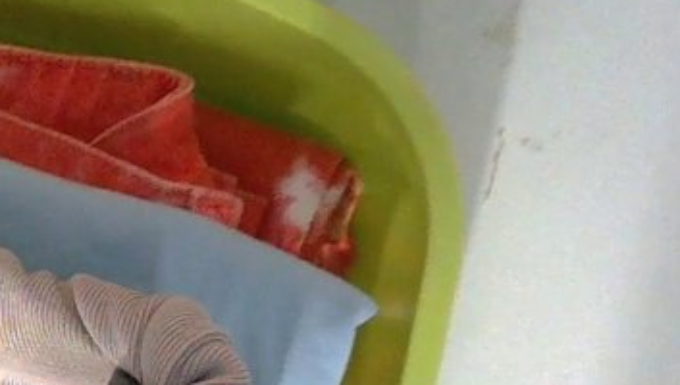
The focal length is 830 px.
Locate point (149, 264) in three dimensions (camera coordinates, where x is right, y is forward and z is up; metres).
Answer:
(-0.045, 0.189, -0.017)

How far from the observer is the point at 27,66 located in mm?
232

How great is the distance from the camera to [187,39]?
0.236 metres

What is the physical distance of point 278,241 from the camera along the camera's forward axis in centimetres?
24.1

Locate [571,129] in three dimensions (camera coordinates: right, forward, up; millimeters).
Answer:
(76, 306, 20)

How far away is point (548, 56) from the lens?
31.0 centimetres

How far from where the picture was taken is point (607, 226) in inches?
11.85

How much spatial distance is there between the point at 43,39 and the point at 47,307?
0.141 m

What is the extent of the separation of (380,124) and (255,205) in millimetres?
42

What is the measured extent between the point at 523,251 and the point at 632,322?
0.139 ft

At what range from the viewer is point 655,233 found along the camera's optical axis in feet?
0.992

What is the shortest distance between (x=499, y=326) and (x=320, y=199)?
0.085 metres

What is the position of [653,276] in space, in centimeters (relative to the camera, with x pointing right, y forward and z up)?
(10.2, 30.0, -2.9)

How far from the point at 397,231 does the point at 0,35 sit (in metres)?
0.144

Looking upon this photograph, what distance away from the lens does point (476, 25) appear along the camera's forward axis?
309 mm

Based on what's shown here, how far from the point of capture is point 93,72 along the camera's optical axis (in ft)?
0.764

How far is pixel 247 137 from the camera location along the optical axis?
0.248m
